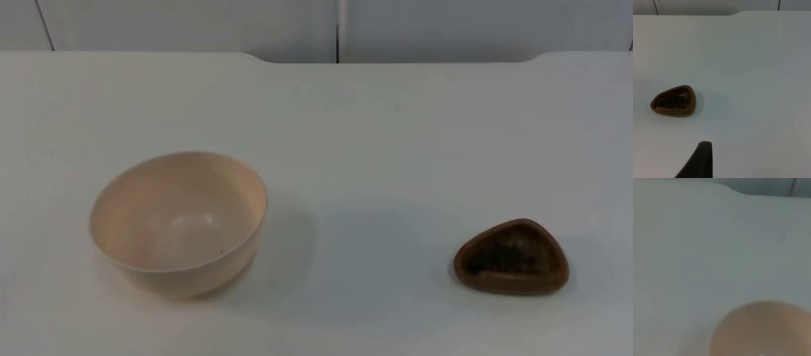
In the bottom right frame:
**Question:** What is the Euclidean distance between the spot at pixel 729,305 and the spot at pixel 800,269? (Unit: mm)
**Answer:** Roughly 129mm.

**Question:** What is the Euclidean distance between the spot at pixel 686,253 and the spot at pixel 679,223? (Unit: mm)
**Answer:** Roughly 60mm.

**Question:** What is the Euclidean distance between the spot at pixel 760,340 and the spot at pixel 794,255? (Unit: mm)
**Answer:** Roughly 186mm.

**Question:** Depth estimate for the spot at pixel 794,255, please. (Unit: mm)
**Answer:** The spot at pixel 794,255 sits about 659mm away.

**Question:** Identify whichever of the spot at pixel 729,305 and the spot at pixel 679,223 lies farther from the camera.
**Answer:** the spot at pixel 679,223

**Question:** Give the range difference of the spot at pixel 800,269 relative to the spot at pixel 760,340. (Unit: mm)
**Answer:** 126mm more distance.

